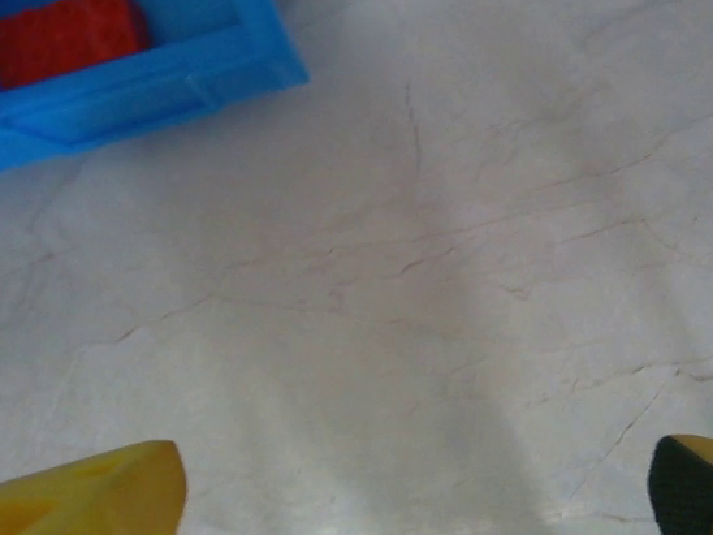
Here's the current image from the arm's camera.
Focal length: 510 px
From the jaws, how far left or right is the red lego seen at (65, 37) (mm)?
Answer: 155 to the left
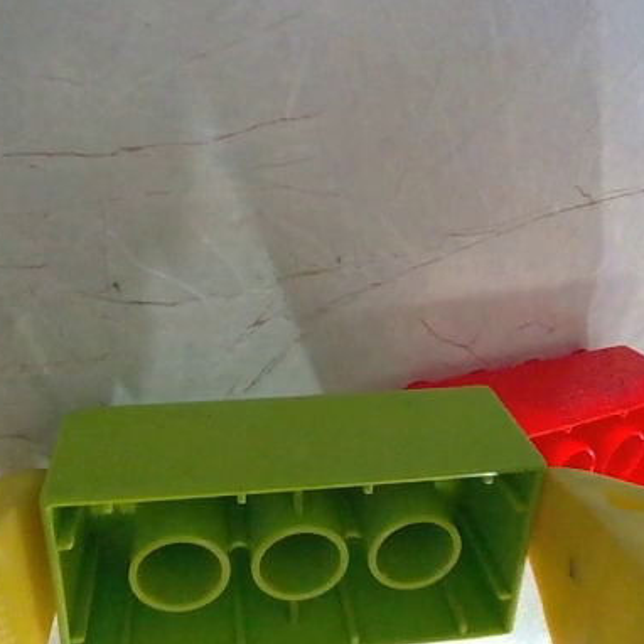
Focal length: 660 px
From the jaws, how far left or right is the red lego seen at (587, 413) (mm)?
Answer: 54 to the right
